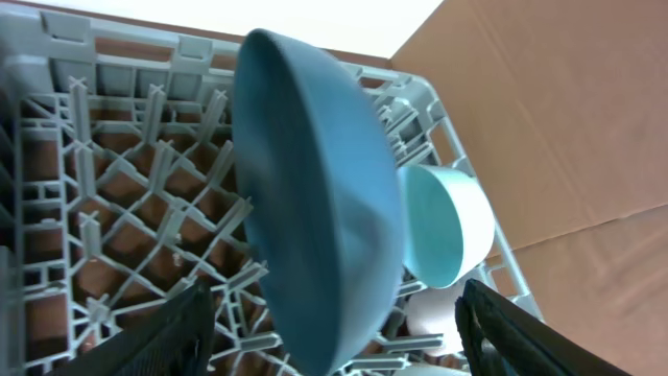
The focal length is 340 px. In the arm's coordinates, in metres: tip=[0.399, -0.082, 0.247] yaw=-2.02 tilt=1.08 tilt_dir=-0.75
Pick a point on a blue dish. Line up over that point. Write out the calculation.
Blue dish: pixel (316, 173)
Going straight down, the gripper lands at: (183, 367)
Offset right in the picture ~ 0.002 m
Offset up in the picture ~ 0.058 m
Picture right, in the arm's axes = (cos(yaw), sin(yaw)) = (cos(-2.02), sin(-2.02)) = (-0.434, -0.901)
Picture up, in the arm's axes = (-sin(yaw), cos(yaw)) = (0.901, -0.434)
Move = offset right * picture right + offset up * picture up = 0.002 * (-0.434, -0.901) + 0.058 * (0.901, -0.434) = (0.051, -0.027) m
New position = tip + move = (0.399, -0.082) + (0.051, -0.027) = (0.450, -0.109) m
Length of the move = sqrt(0.051**2 + (-0.027)**2) = 0.058 m
Lined up before the move (within 0.02 m)? 0.058 >= 0.02, so no
